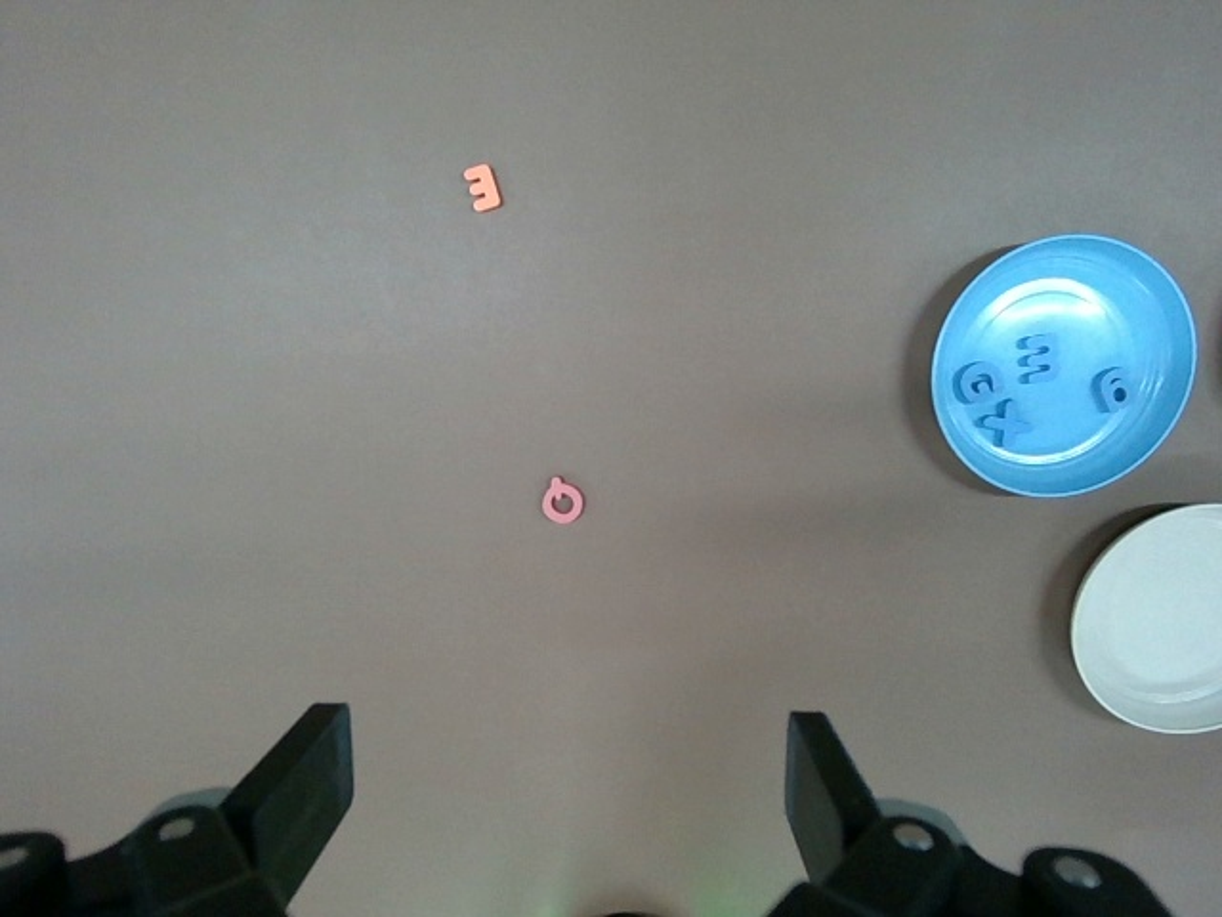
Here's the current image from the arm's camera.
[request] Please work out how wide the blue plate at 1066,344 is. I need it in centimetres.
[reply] My estimate is 19.9 centimetres.
